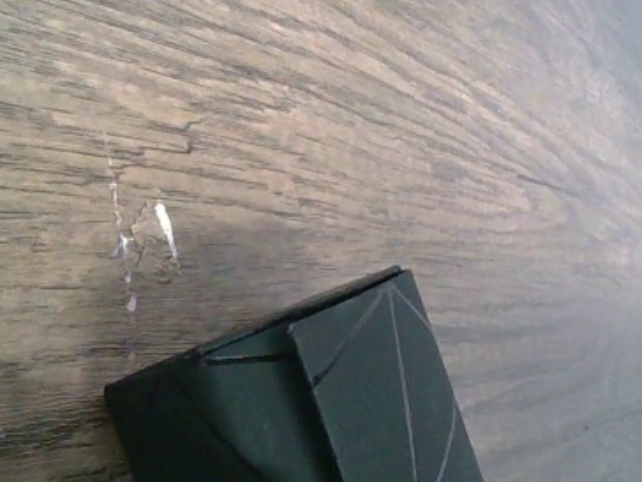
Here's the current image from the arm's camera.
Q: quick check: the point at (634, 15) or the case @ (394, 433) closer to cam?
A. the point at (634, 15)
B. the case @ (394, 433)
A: B
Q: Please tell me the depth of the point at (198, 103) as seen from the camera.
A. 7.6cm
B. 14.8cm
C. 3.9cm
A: B
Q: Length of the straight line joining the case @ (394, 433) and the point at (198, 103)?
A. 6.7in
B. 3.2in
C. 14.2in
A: B
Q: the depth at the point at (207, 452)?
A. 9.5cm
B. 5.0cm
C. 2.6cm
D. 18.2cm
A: A
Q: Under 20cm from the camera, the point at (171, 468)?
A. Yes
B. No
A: A
